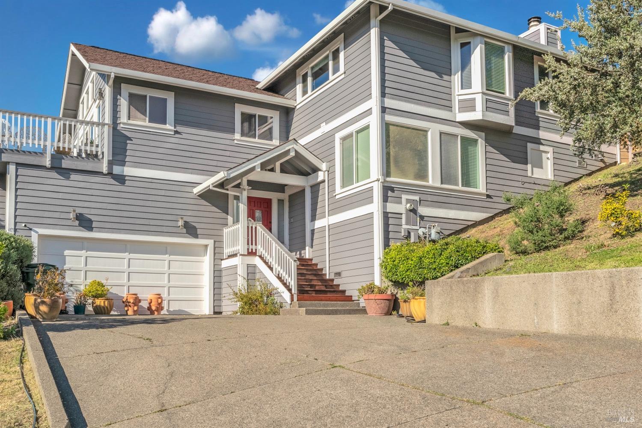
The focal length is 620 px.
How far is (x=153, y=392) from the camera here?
19.0 ft

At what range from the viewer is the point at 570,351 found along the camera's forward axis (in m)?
6.78

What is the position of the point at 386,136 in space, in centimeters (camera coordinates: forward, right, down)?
(1475, 156, -185)

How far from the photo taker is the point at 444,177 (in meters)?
15.5

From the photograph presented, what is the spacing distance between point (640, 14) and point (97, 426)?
1145 centimetres

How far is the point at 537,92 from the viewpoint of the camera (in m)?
12.6

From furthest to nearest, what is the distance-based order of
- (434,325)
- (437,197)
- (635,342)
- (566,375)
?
1. (437,197)
2. (434,325)
3. (635,342)
4. (566,375)

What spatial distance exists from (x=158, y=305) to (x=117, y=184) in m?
3.34

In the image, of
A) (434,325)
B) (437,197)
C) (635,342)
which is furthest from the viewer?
(437,197)

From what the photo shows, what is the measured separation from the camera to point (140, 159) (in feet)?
54.7

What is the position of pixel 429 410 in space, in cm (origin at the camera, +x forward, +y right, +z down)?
(488, 85, 155)

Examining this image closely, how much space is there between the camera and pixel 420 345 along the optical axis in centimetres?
774

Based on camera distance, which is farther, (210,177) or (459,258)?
(210,177)

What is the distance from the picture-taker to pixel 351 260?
14953 mm

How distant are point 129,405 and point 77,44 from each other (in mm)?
15549

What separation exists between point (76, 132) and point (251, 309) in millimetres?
8058

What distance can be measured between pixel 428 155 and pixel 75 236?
29.8 feet

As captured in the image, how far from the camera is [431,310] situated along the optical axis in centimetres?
1066

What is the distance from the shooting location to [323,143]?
55.1ft

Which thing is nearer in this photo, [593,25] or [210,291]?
[593,25]

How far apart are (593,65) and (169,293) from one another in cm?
1171

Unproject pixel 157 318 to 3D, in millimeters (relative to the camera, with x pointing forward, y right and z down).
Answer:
(11875, -3130, 1998)

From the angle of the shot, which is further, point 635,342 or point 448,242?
point 448,242
